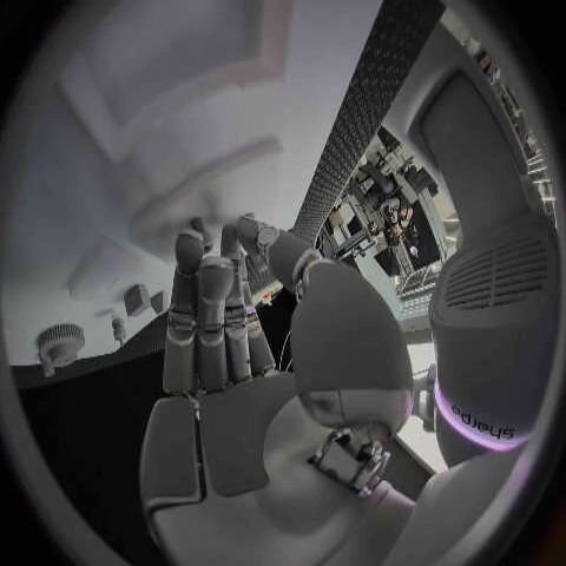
How far off is the surface at x=370, y=260 from whoever took this picture?
(A) 265.6 cm
(B) 462.7 cm
A
Depth ordering question: the surface at x=336, y=215 in front of the surface at x=198, y=203 relative to the camera?
(A) No
(B) Yes
A
How far off is the surface at x=142, y=238 from whoever took this picture?
(A) 13.3 cm
(B) 8.0 cm
B
what is distance of the surface at x=171, y=247 to the camera
(A) 10.7 cm
(B) 15.9 cm
(C) 35.3 cm
(D) 23.7 cm
A
Tell me the distance from the camera to the surface at x=205, y=224.
(A) 3.8 cm
(B) 19.3 cm
(C) 6.5 cm
(D) 11.2 cm
D
